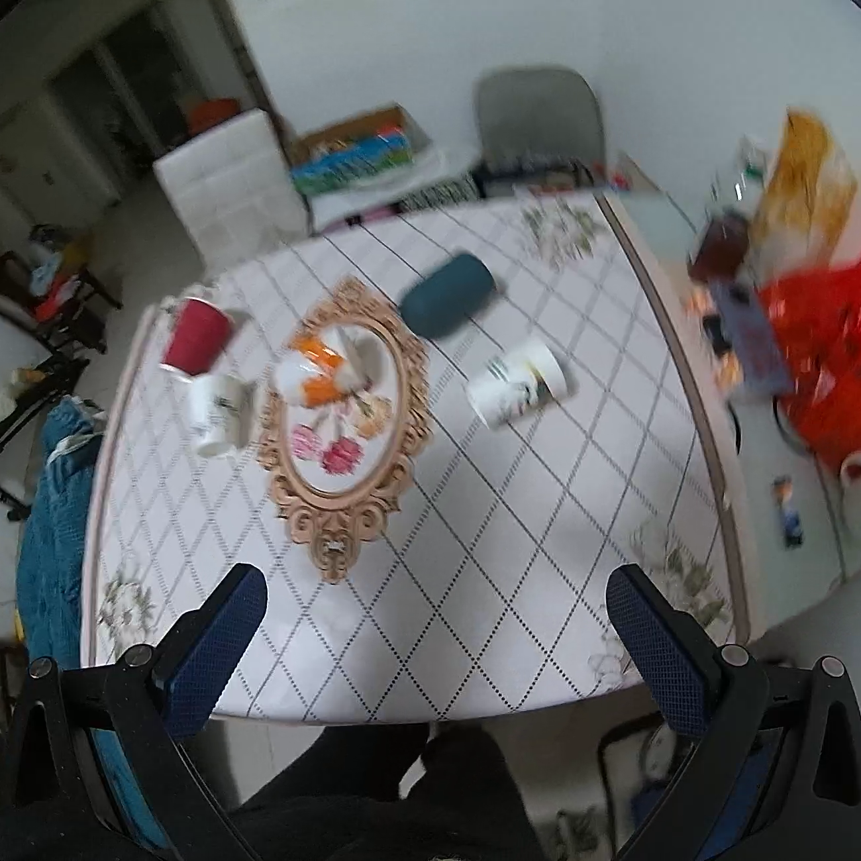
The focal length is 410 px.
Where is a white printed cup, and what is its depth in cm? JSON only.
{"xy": [516, 388], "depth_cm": 37.4}
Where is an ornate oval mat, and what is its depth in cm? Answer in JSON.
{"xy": [347, 504], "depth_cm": 41.2}
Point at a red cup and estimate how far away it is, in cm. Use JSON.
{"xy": [196, 335], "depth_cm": 47.7}
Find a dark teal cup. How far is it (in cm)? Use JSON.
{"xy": [448, 297], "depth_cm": 43.4}
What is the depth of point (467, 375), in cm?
44.8
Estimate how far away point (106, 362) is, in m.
1.69
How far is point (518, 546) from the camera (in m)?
0.37
